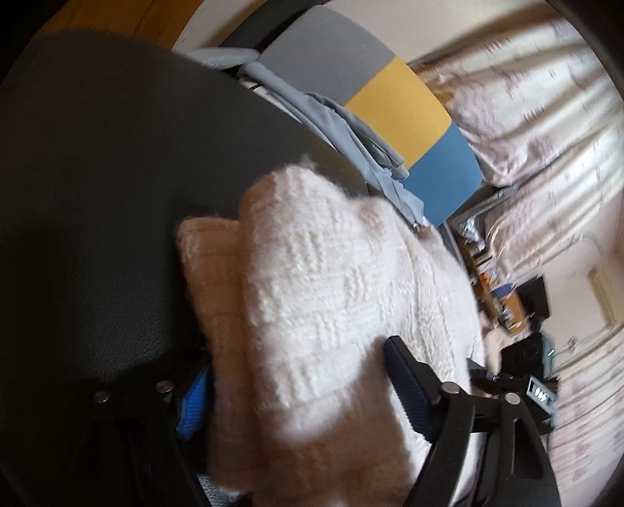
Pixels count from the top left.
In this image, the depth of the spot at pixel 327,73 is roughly 25 inches.
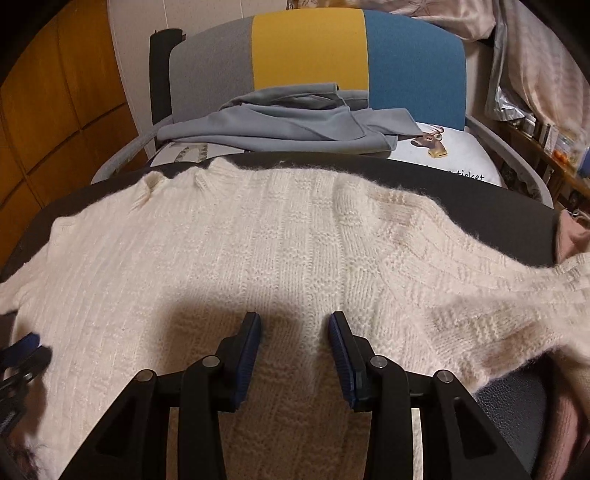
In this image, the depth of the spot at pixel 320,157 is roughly 10 inches.
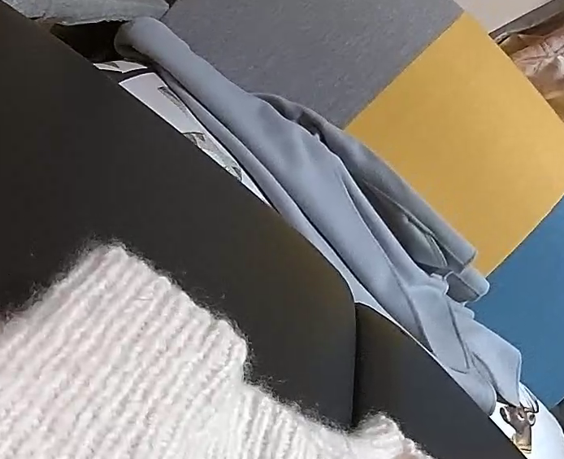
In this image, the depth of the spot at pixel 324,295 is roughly 13 inches.
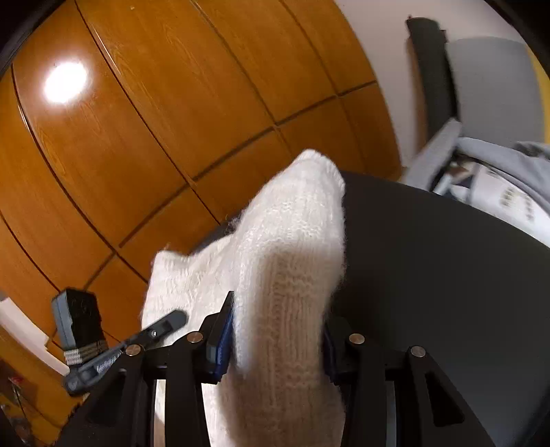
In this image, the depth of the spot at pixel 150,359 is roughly 3 inches.
